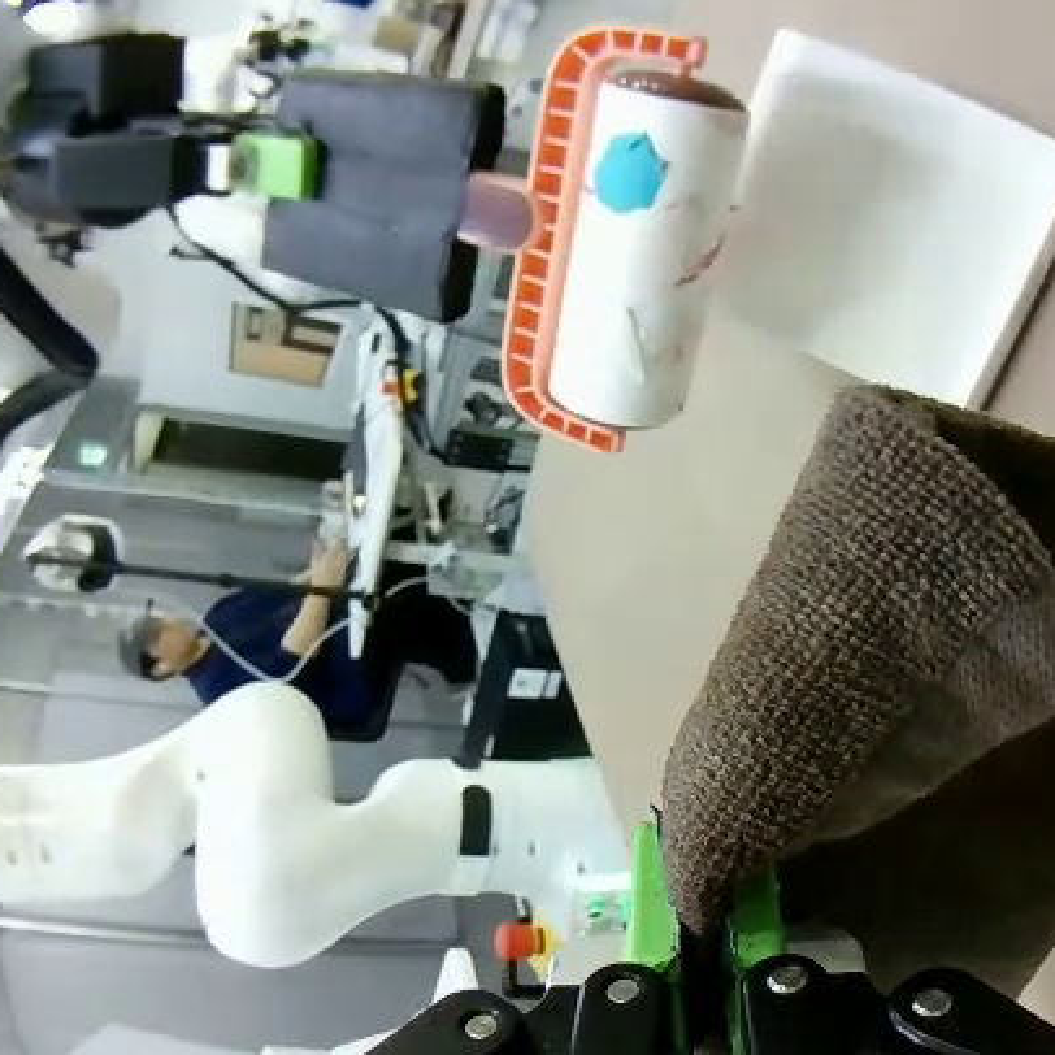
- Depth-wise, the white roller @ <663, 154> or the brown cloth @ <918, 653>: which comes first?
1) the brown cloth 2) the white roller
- 1) the brown cloth
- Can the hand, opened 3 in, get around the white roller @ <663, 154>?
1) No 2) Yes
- 2) Yes
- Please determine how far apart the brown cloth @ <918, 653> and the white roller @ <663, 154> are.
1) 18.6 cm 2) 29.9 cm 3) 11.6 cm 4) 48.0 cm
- 1) 18.6 cm
